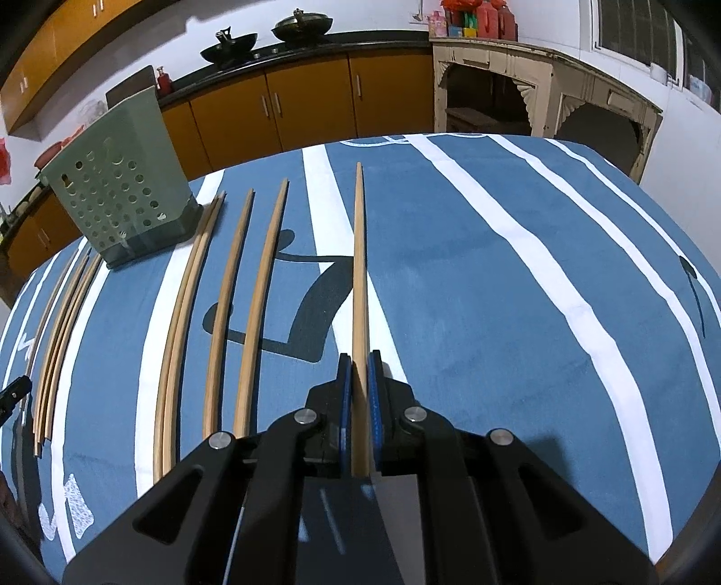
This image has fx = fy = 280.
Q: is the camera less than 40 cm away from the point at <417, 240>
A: yes
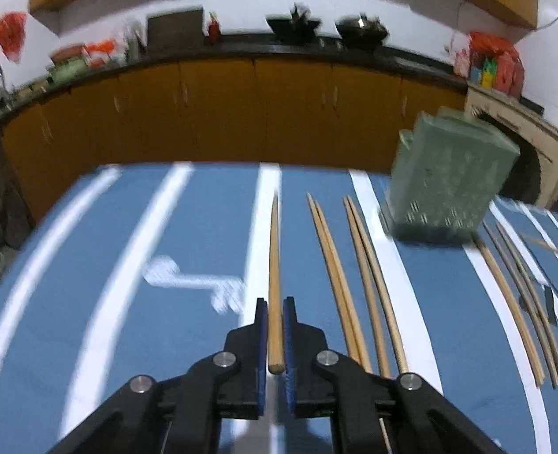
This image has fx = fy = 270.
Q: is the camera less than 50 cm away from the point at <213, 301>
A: yes
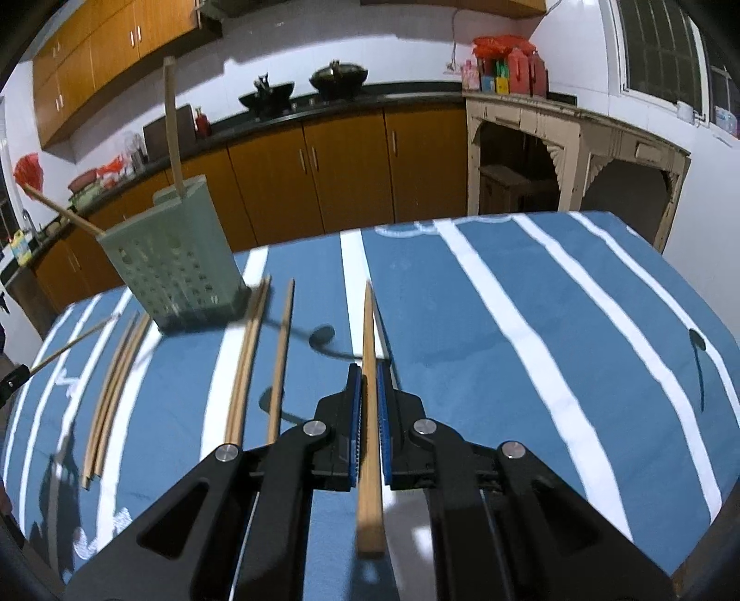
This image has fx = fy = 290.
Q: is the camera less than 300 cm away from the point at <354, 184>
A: yes
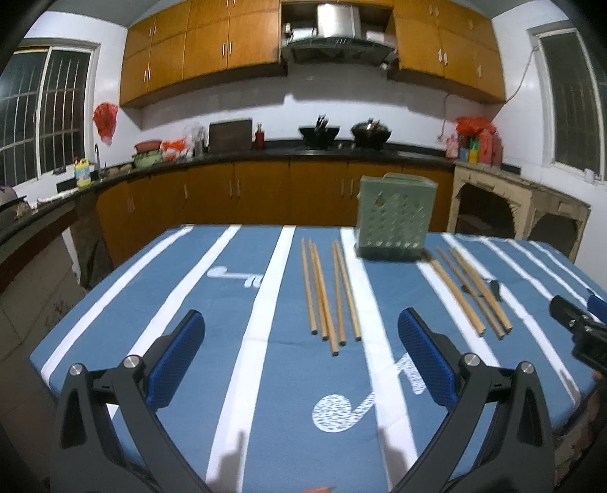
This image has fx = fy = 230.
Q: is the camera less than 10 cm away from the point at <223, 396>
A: no
